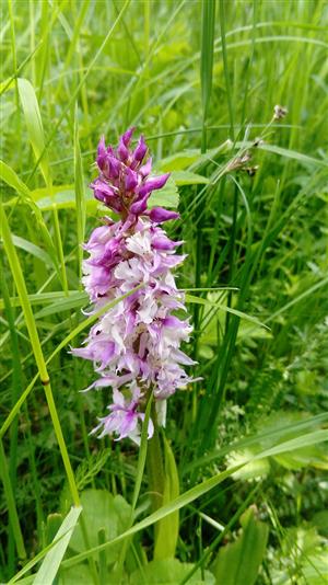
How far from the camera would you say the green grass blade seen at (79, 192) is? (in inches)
approx. 14.2 in

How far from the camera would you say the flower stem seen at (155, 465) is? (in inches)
approx. 15.0 in

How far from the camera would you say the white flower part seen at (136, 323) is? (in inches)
approx. 13.8 in

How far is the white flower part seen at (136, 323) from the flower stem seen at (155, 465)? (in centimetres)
approx. 5.9 cm

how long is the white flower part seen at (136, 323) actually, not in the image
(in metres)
approx. 0.074 m

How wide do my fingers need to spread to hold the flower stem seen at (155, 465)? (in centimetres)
approx. 0.6 cm

